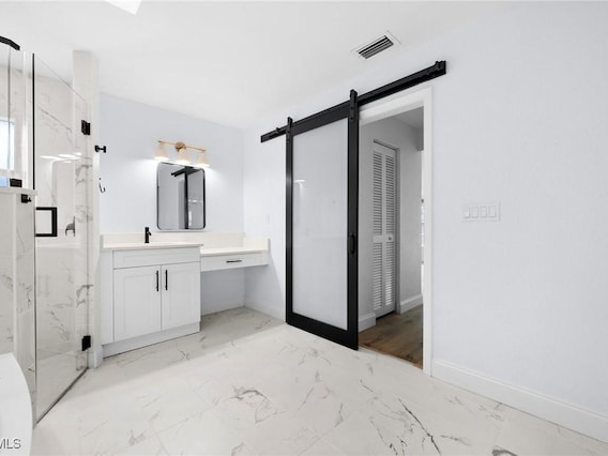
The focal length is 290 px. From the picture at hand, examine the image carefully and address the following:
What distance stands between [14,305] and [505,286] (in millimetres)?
2646

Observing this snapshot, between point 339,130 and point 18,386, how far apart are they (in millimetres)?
2608

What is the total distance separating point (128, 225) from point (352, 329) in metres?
2.43

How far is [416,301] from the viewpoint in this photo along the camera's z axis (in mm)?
3897

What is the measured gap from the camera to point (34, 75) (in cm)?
160

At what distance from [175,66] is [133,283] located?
1.84 meters

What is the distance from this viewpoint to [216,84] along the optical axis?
2605mm

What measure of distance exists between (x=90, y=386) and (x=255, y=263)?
1.85 m

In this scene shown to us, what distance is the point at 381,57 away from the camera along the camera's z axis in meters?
2.27

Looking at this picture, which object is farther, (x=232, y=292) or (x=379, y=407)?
(x=232, y=292)

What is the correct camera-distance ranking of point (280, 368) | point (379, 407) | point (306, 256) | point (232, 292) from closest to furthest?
point (379, 407) → point (280, 368) → point (306, 256) → point (232, 292)

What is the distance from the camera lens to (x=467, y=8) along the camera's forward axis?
1804 mm

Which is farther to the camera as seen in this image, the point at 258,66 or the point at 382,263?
the point at 382,263

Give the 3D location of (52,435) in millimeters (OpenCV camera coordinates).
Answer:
(-1271, 1048, 1379)

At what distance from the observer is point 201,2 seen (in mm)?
1661

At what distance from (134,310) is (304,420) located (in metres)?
1.68

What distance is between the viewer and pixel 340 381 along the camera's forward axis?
6.52 feet

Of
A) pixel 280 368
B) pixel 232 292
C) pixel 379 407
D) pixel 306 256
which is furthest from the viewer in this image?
pixel 232 292

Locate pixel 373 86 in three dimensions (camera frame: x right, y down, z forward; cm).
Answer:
(57, -119, 243)

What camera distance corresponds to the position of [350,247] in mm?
2541

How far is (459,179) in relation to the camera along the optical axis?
1.97 m

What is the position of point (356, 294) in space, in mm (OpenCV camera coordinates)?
(455, 582, 2515)

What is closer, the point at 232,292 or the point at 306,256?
the point at 306,256
